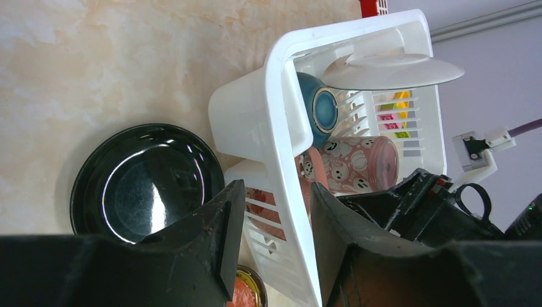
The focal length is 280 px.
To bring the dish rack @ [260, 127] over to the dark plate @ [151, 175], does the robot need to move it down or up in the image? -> down
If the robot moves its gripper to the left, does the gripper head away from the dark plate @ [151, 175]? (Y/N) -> N.
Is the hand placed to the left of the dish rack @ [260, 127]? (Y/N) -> N.
